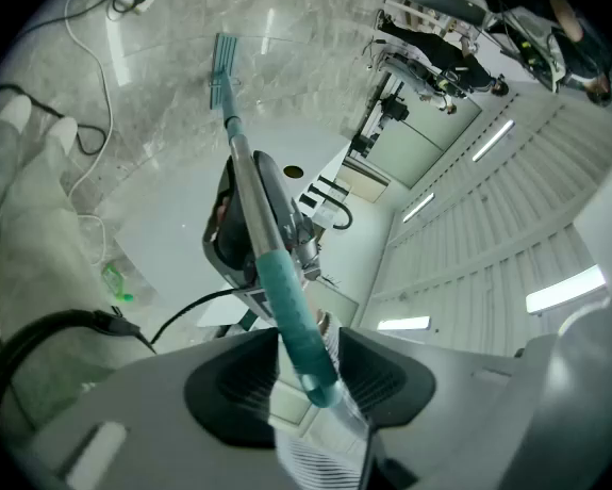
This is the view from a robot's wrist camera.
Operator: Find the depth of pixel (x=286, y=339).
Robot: Close to 8.5cm.
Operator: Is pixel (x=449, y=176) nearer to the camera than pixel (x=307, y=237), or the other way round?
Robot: Closer: pixel (x=307, y=237)
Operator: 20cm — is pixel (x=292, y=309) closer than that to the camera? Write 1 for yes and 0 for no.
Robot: 1
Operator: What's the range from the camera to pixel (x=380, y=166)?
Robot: Around 477.8cm.
